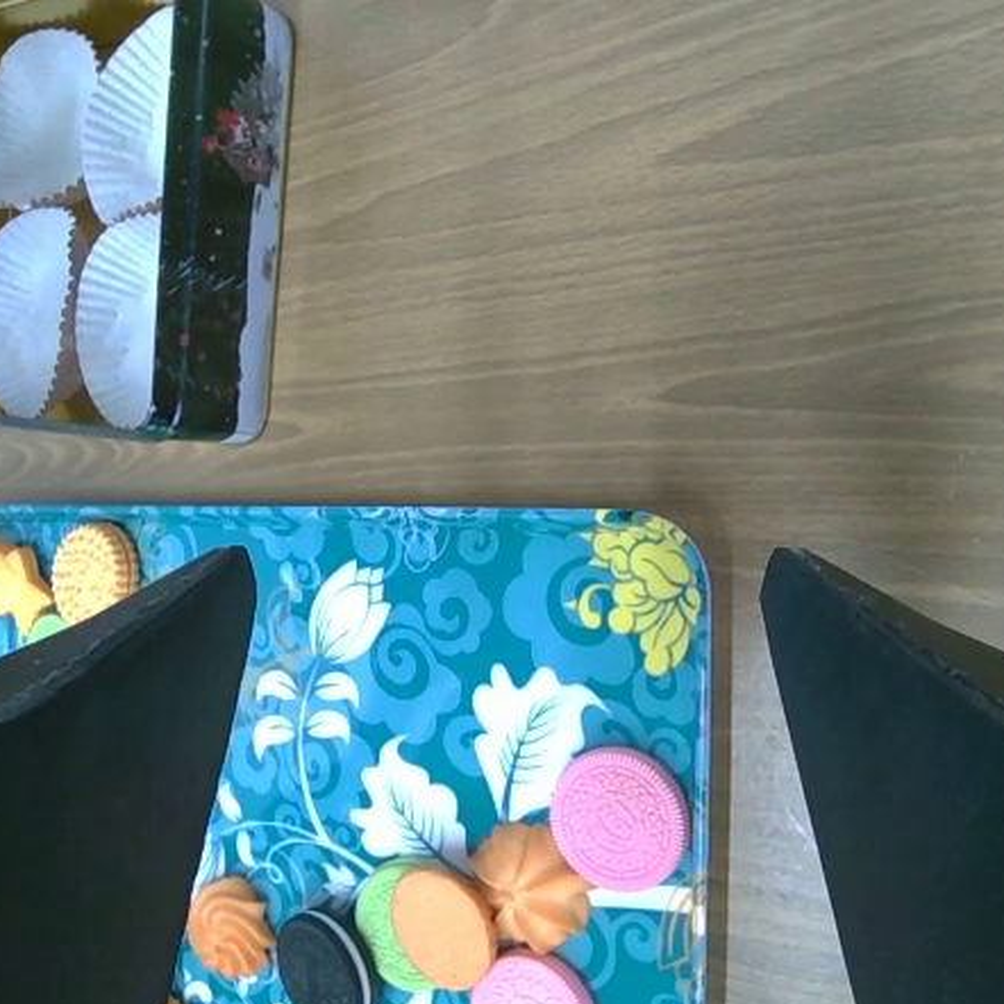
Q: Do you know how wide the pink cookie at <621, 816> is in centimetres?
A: 4.3 cm
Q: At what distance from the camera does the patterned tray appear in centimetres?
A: 31.2 cm
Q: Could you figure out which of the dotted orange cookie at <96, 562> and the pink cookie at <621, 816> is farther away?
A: the dotted orange cookie
